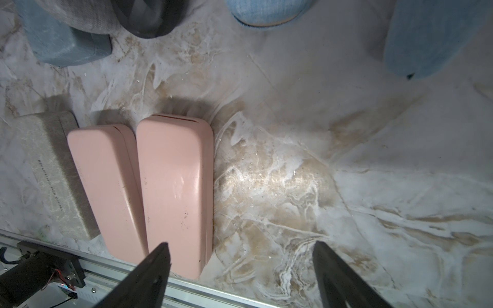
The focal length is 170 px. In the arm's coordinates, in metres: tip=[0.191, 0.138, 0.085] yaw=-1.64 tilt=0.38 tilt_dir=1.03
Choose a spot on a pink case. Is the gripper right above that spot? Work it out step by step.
Pink case: pixel (176, 191)
Where the gripper would land: (271, 188)
Gap right in the image ~ -0.081 m
Gap up in the image ~ -0.002 m
Image right, in the arm's axes = (cos(yaw), sin(yaw)) = (cos(-1.64), sin(-1.64)) = (-0.069, -0.998)
Image up, in the arm's axes = (-sin(yaw), cos(yaw)) = (0.998, -0.069)
Move = gap right * image right + gap up * image up = -0.081 * (-0.069, -0.998) + (-0.002) * (0.998, -0.069) = (0.004, 0.081) m
Goal = tip + move = (0.191, 0.138) + (0.004, 0.081) = (0.195, 0.219) m
Distance to move = sqrt(0.004**2 + 0.081**2) = 0.081 m
Lined up (within 0.02 m)? 0.081 >= 0.02, so no
